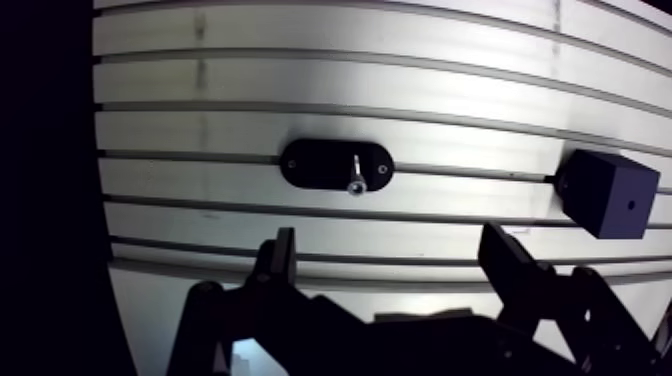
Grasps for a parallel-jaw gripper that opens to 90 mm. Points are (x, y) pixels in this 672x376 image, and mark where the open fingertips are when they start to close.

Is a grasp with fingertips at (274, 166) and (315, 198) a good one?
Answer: No

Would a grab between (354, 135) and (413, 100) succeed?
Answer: No

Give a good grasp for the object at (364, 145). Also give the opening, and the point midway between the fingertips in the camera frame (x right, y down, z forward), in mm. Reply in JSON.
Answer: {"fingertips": [[347, 209], [356, 138]], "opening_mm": 65, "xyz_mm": [27, -15, 333]}

